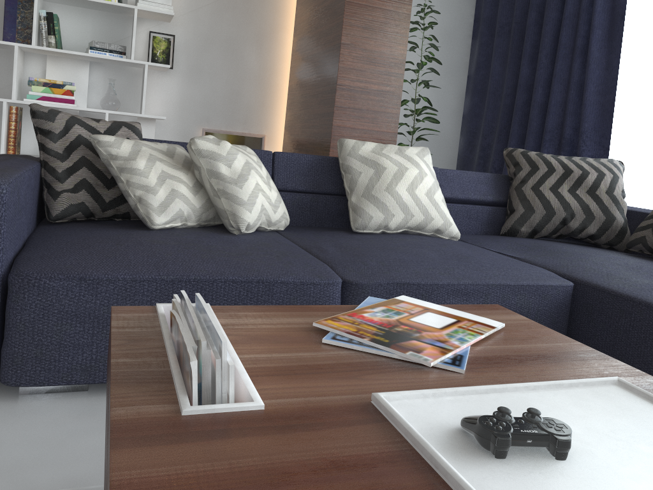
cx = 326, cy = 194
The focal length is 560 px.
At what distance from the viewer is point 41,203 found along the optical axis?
1949mm

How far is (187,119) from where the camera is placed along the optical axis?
429 centimetres

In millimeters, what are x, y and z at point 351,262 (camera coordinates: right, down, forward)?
(75, 207, 1720)

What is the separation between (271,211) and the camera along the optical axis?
209 cm

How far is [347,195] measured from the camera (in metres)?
2.34

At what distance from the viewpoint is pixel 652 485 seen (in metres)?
0.56

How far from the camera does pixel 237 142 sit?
14.6ft

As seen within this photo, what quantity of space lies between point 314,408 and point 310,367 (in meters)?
0.12

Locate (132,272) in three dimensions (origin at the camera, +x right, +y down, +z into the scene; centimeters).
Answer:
(-46, 19, 135)

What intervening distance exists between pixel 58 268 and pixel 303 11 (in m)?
3.29

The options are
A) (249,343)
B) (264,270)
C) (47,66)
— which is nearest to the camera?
(249,343)

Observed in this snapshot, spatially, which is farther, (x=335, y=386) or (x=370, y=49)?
(x=370, y=49)

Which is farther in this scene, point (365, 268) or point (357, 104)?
point (357, 104)

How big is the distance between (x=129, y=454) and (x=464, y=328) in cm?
63

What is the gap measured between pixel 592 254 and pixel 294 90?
8.64 feet

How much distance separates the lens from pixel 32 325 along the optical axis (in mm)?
1268

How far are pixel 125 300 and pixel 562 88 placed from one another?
348cm

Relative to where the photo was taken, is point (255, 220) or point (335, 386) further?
point (255, 220)

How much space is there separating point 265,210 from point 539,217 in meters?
1.34

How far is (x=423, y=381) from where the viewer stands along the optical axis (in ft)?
2.54

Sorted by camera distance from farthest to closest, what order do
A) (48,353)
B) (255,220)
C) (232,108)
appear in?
(232,108), (255,220), (48,353)

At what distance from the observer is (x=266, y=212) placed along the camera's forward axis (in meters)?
2.06

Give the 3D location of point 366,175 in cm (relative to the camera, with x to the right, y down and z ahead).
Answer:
(16, -8, 231)
